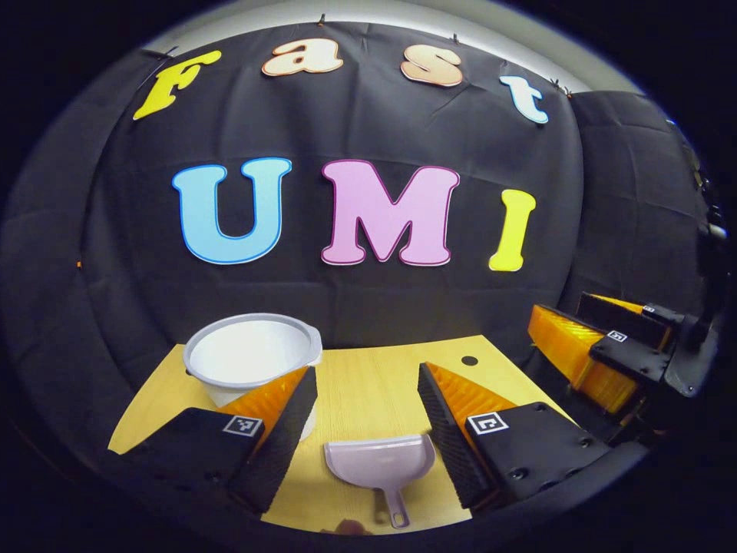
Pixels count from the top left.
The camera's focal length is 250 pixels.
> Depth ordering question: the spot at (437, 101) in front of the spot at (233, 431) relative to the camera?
no
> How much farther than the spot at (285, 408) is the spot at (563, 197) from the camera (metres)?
around 0.458 metres
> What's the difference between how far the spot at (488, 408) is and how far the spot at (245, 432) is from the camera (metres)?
around 0.021 metres
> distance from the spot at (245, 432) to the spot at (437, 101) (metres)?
around 0.673 metres
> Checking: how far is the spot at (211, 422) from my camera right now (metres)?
around 0.061 metres
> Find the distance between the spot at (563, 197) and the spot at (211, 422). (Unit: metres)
around 0.890 metres
